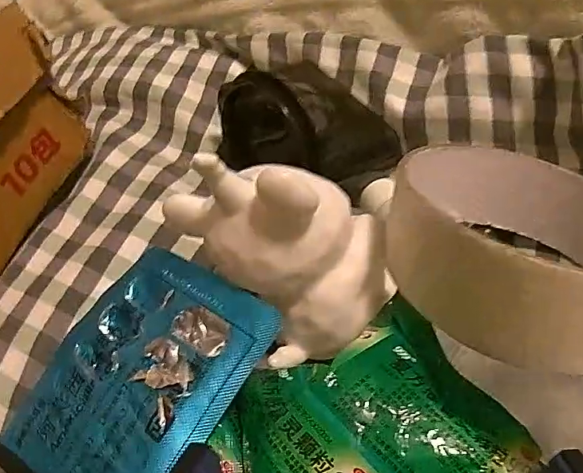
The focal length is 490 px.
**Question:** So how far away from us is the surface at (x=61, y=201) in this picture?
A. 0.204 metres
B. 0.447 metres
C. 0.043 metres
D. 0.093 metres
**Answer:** A

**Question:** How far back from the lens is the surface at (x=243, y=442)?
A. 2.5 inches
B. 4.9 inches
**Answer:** B

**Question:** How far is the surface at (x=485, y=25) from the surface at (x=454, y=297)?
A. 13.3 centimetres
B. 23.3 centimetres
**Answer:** A

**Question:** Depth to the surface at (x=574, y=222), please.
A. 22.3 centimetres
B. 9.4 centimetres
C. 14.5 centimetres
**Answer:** C

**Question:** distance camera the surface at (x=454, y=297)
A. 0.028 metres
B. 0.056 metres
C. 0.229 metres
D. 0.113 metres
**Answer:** D

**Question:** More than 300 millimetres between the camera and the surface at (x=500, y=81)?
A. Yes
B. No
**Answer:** B

